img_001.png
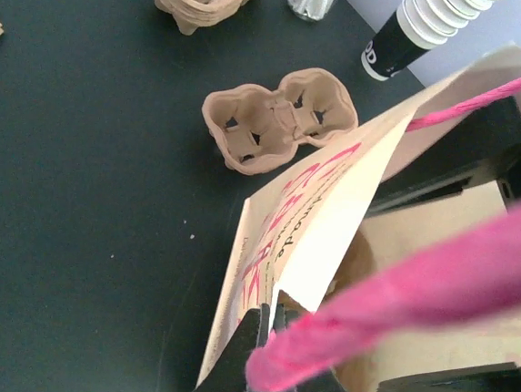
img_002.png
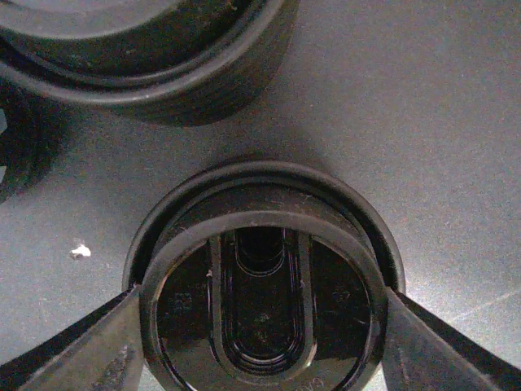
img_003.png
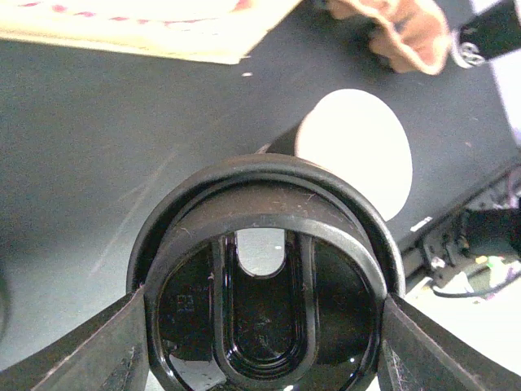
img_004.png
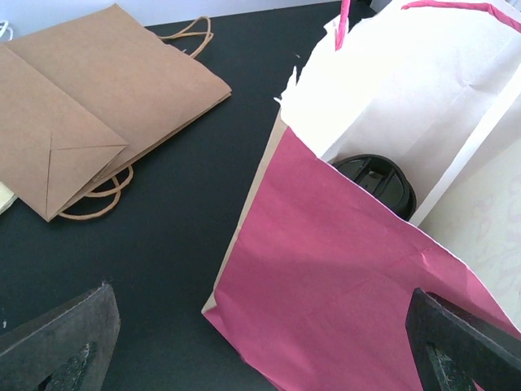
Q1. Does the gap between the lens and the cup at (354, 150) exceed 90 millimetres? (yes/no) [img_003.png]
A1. Yes.

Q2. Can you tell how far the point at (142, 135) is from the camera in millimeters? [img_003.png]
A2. About 242 millimetres.

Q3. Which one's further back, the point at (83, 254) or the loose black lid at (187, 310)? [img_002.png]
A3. The point at (83, 254).

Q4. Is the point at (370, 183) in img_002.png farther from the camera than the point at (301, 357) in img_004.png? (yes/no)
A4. No.

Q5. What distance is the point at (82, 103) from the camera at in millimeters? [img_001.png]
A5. About 378 millimetres.

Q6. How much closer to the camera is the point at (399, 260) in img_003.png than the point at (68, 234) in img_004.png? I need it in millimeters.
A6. 235 millimetres.

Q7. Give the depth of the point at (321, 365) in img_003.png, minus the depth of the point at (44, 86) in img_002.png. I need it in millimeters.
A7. 21 millimetres.

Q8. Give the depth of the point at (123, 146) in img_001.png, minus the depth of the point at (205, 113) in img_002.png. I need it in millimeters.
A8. 276 millimetres.

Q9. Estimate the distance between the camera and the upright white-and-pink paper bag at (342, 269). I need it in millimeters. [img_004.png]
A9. About 119 millimetres.

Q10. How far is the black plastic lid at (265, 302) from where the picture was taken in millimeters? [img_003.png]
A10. About 92 millimetres.

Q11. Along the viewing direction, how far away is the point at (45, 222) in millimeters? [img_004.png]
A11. About 334 millimetres.

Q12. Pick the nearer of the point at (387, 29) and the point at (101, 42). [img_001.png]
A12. The point at (101, 42).

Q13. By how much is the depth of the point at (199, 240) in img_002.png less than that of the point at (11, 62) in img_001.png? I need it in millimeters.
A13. 283 millimetres.

